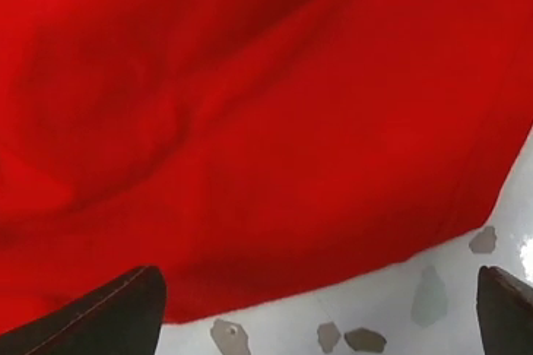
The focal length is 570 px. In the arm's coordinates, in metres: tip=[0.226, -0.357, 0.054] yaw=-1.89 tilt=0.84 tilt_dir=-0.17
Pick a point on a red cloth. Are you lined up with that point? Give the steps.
Red cloth: at (241, 60)
Spot straight below the gripper: (341, 258)
Offset right in the picture: about -0.030 m
Offset up in the picture: about 0.062 m
Picture right, in the arm's axes = (cos(yaw), sin(yaw)) = (cos(-1.89), sin(-1.89)) = (-0.314, -0.949)
Picture up, in the arm's axes = (-sin(yaw), cos(yaw)) = (0.949, -0.314)
Move = offset right * picture right + offset up * picture up = -0.030 * (-0.314, -0.949) + 0.062 * (0.949, -0.314) = (0.068, 0.009) m
Goal = tip + move = (0.226, -0.357) + (0.068, 0.009) = (0.294, -0.348) m
Length of the move = sqrt(0.068^2 + 0.009^2) = 0.069 m
Lined up (within 0.02 m)? 0.069 >= 0.02, so no
